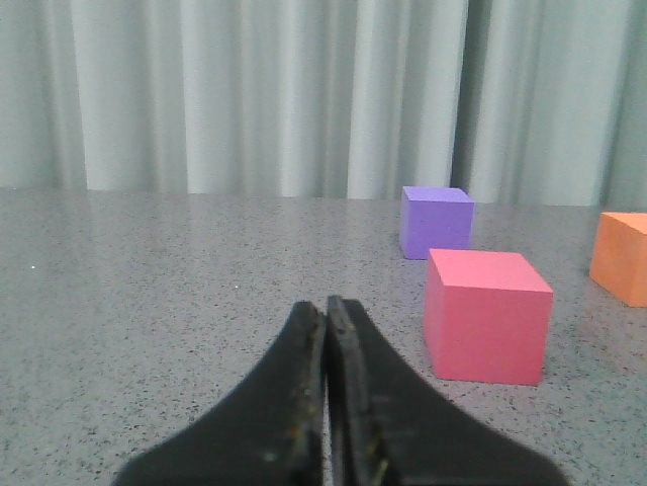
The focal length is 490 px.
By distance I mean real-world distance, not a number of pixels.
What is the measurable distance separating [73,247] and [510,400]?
417mm

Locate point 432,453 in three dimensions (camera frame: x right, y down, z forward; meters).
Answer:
(0.013, 0.028, 0.060)

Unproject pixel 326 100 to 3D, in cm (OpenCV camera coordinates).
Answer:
(0.2, -16.9, 70.3)

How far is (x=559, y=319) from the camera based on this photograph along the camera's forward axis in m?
0.374

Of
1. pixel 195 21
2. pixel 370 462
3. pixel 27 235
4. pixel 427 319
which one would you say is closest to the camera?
pixel 370 462

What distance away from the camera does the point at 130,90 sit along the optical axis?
0.693 metres

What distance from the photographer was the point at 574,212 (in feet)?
2.217

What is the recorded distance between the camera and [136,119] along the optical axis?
708 mm

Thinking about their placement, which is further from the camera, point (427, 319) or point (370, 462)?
point (427, 319)

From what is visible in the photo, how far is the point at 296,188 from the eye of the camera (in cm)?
71.3

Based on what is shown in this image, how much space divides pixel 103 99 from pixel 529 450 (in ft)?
2.370

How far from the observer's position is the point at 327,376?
11.2 cm

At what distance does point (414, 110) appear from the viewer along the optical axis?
0.699 metres

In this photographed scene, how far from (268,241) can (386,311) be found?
188 millimetres

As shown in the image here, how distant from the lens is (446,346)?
0.291 metres

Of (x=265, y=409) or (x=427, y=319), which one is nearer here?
(x=265, y=409)

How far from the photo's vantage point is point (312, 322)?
107 mm

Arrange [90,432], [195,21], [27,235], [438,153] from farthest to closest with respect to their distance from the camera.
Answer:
[438,153]
[195,21]
[27,235]
[90,432]

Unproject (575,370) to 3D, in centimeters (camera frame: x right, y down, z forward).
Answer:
(15.6, 9.2, 30.9)

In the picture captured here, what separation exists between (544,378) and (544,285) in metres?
0.061

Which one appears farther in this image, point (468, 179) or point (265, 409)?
point (468, 179)

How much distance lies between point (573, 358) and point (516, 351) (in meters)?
0.062

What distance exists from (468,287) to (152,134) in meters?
0.577
